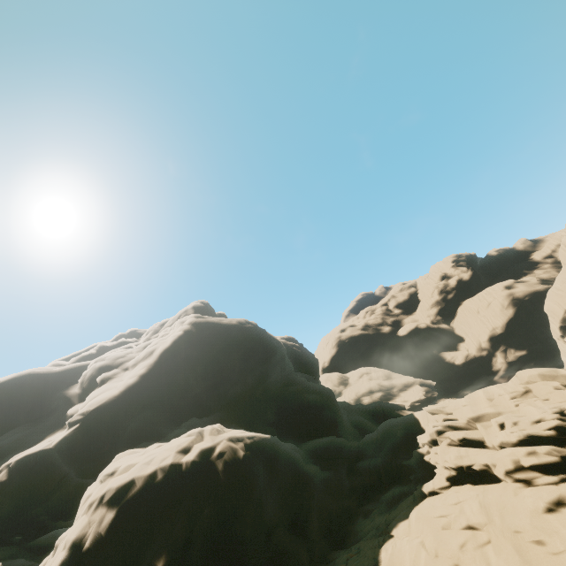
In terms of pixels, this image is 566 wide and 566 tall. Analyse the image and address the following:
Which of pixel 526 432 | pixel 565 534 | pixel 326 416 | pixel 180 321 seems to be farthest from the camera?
pixel 180 321

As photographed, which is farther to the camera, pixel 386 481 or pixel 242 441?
pixel 386 481

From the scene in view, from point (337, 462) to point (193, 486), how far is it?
37.3 feet

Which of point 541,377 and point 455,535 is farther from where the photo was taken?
point 541,377

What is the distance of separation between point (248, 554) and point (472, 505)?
8.15m

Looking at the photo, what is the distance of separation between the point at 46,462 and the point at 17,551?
15.9 ft

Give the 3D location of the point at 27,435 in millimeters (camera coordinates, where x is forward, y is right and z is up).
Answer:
(23422, -21116, -12626)

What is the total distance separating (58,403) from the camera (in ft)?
93.9

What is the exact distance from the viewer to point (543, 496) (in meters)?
8.63

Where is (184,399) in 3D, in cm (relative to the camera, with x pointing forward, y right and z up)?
(2509, -874, -1031)

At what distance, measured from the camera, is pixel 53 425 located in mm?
24219

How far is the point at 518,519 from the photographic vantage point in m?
8.22

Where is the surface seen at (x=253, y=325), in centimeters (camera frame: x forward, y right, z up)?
(3622, -379, -538)

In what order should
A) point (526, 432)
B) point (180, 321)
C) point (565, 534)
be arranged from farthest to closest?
point (180, 321) → point (526, 432) → point (565, 534)

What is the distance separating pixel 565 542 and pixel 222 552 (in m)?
9.96

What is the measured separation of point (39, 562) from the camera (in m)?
14.6

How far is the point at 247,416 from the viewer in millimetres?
24031

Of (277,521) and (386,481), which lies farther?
(386,481)

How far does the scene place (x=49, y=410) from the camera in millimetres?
28906

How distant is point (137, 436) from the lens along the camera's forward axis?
1855 centimetres

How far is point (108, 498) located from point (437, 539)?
41.4 feet

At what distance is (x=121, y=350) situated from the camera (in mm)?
33625

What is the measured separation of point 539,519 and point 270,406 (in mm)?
21515
